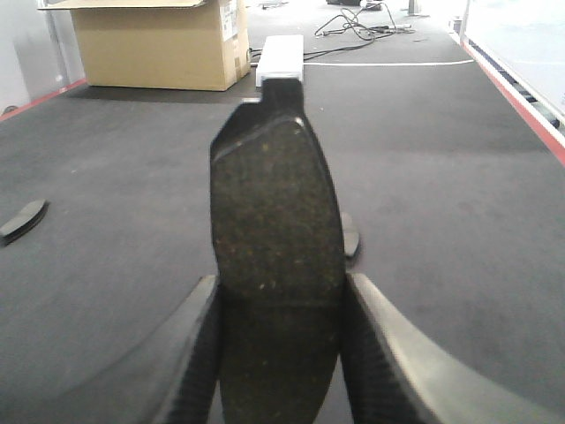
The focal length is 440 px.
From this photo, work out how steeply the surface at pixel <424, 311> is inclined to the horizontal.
0 degrees
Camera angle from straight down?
59 degrees
